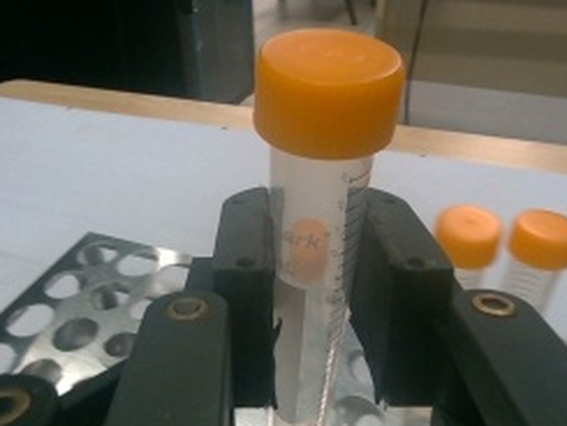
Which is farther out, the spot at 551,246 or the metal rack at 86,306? the metal rack at 86,306
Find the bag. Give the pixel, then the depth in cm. I can't spot any bag.
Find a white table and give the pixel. 40,156
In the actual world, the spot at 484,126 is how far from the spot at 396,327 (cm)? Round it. 219cm
